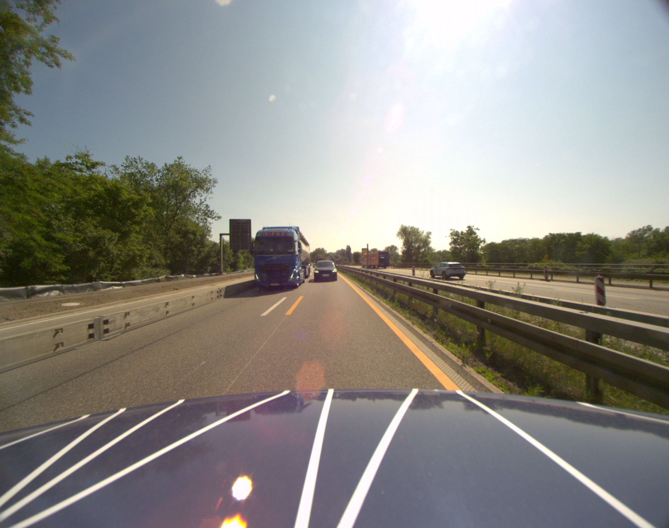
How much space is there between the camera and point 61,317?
855 centimetres

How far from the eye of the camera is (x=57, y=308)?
9553mm

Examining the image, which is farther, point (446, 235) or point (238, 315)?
point (446, 235)

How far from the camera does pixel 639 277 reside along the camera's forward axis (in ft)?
47.2

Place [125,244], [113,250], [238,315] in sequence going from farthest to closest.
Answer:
[125,244] → [113,250] → [238,315]

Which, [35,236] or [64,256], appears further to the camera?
[64,256]

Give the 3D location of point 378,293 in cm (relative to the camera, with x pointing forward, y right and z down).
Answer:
(1201, 209, 142)

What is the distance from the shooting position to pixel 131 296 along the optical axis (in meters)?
12.8

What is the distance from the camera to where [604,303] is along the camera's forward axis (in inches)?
354

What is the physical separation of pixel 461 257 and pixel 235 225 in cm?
3853

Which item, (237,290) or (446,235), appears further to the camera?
(446,235)

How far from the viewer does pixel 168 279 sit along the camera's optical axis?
22.6 meters

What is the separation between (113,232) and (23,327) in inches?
480

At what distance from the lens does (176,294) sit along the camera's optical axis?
588 inches

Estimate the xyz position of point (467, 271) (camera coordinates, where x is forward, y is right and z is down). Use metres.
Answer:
(21.66, 11.50, 0.67)

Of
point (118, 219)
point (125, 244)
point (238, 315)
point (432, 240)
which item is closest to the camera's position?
point (238, 315)

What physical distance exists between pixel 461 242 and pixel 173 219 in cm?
4568

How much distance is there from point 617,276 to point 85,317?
27029mm

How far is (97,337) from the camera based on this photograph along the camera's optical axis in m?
5.21

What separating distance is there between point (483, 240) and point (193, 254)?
4551 centimetres

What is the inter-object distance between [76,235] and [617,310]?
25.8 m

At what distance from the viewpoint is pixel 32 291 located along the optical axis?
1203 cm

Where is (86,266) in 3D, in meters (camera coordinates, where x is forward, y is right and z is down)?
(16.90, -17.05, 0.17)
